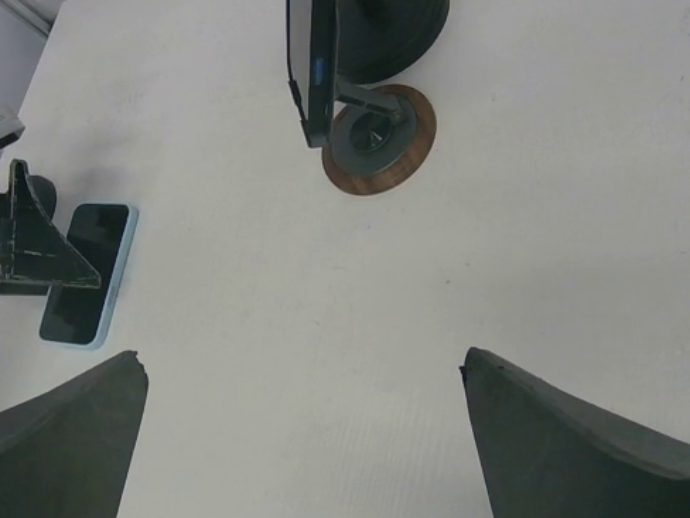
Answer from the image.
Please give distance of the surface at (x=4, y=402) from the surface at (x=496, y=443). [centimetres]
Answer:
58.5
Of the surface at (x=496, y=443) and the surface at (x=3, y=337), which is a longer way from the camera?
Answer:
surface at (x=3, y=337)
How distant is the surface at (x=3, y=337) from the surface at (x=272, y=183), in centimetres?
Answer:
37.6
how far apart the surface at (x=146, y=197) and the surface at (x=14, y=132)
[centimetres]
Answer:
12.9
